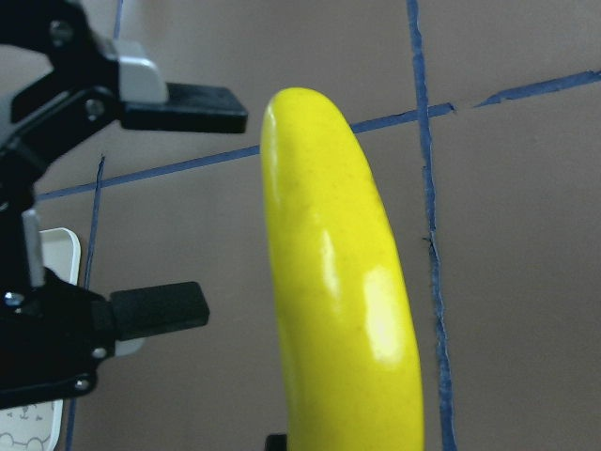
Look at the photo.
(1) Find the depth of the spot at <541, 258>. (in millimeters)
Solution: Around 309 mm
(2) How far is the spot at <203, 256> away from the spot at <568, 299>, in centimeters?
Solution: Around 32.0 cm
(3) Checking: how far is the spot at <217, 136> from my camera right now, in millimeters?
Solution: Around 471 mm
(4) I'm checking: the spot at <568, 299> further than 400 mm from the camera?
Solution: No
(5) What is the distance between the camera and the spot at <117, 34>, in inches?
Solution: Around 23.3 in
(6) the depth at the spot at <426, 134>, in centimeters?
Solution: Around 36.7 cm
